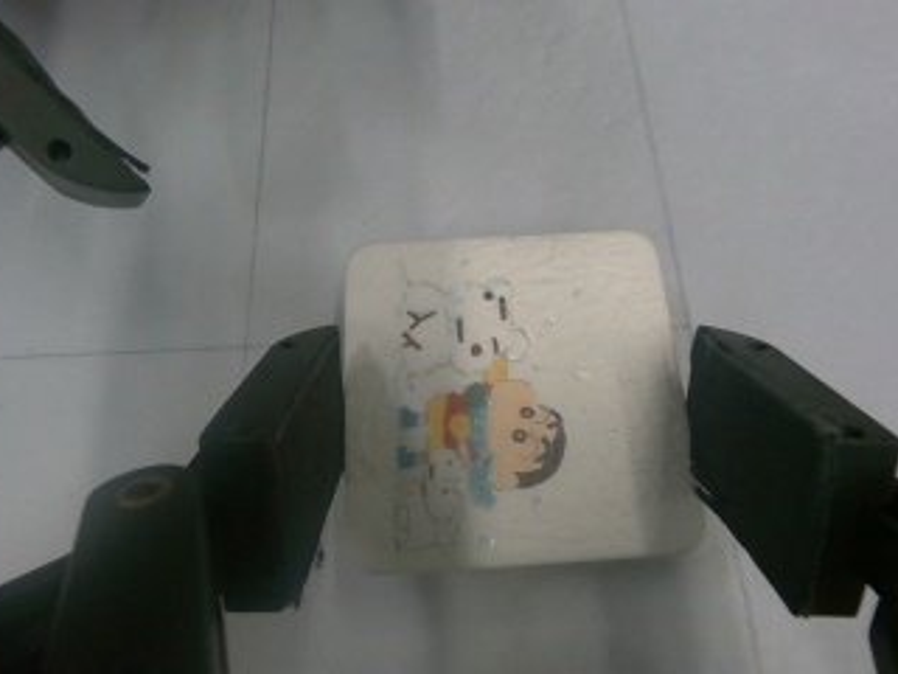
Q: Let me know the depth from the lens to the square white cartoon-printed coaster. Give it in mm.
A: 86
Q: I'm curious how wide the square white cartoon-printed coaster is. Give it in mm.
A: 48
